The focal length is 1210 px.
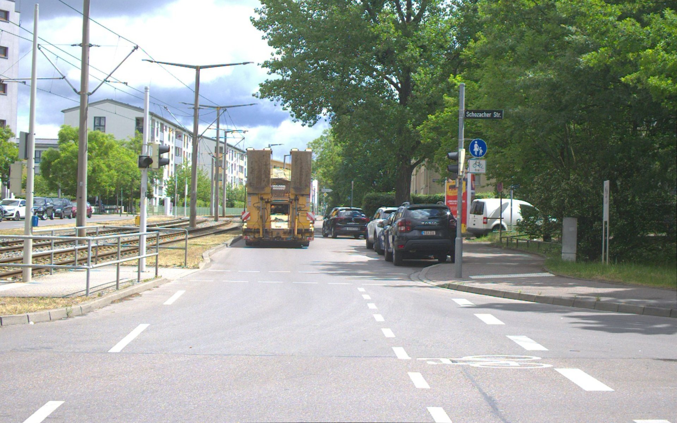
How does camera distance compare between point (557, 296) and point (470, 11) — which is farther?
point (470, 11)

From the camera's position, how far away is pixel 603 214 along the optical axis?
2907cm

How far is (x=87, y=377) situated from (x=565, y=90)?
17.9m

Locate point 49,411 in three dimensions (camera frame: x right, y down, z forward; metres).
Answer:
(-2.13, 1.50, 8.97)

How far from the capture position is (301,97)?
6437 centimetres

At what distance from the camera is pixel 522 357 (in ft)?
41.9

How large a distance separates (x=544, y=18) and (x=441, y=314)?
56.8 ft

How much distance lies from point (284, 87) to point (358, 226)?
13.2 metres

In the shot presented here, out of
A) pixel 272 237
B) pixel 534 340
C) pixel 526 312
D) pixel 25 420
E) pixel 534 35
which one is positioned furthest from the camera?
pixel 272 237

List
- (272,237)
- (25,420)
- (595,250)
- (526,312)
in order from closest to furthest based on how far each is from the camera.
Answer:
(25,420)
(526,312)
(595,250)
(272,237)

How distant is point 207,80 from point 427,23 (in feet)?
45.5

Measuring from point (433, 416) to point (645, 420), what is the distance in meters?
1.56

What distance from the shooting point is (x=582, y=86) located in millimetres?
26413

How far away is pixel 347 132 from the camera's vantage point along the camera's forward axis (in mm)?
64632

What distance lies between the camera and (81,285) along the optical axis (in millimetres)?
21275

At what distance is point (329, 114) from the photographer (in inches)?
2597

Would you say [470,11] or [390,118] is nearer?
[390,118]

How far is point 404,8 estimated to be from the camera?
73477mm

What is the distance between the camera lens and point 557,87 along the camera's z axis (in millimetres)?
26563

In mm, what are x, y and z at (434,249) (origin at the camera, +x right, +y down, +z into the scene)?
(2649, 1128, 32390)

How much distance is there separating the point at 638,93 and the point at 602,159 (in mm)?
3524

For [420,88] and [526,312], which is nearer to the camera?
[526,312]

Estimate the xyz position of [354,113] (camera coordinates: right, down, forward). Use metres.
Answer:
(1.00, -5.05, 65.51)
